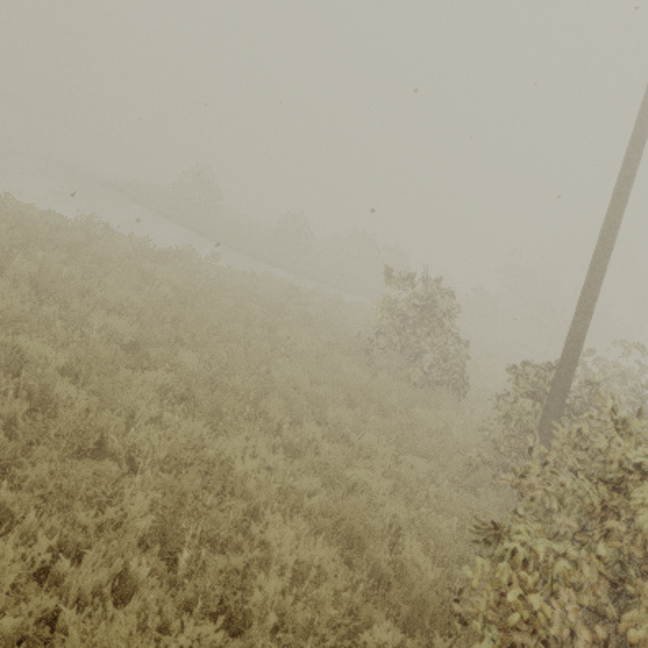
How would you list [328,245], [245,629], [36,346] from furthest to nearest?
[328,245], [36,346], [245,629]

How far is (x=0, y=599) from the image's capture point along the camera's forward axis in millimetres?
3462

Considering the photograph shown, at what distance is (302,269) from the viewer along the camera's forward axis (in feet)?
86.1

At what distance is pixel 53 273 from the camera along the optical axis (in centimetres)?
976

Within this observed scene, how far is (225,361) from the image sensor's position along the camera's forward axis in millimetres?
8705

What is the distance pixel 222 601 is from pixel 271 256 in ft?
70.6

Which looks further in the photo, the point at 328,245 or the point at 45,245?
the point at 328,245

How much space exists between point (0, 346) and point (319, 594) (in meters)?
4.80

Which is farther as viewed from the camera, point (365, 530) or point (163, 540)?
point (365, 530)

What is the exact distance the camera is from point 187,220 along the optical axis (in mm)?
25382

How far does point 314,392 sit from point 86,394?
14.2ft

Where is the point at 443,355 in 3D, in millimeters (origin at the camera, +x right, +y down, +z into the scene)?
(2878, 714, 12235)

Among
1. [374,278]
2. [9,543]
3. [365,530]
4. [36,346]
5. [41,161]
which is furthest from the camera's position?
[374,278]

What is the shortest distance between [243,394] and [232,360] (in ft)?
6.90

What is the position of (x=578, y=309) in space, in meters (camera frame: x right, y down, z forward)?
(4.02, -0.24, 7.88)

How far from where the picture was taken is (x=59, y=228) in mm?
13148

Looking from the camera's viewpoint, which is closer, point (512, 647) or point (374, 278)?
point (512, 647)

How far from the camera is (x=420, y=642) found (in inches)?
184

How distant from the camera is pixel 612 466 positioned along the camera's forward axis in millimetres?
4905

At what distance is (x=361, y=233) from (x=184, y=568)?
107 ft
